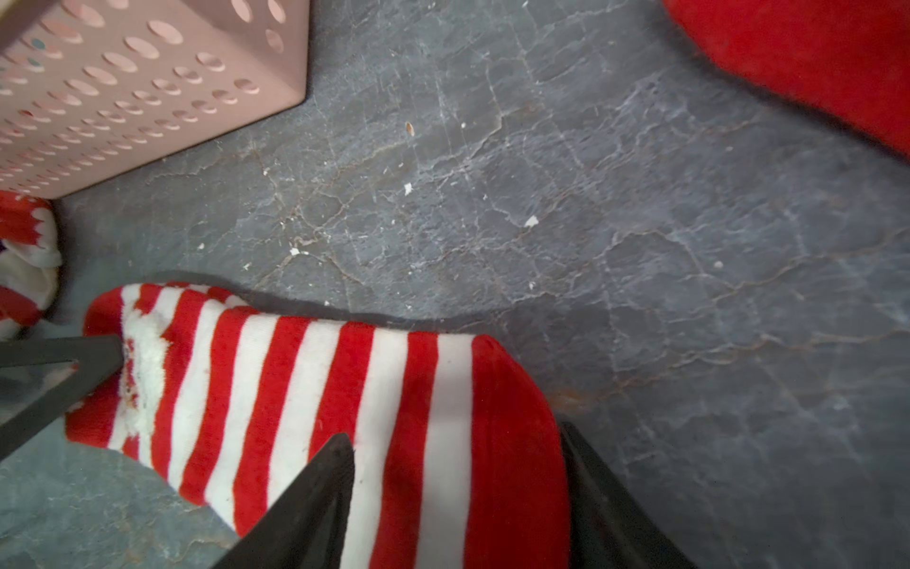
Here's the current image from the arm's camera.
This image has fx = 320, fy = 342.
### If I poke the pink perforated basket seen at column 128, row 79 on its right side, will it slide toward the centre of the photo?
no

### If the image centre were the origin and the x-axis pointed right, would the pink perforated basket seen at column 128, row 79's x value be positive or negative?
negative

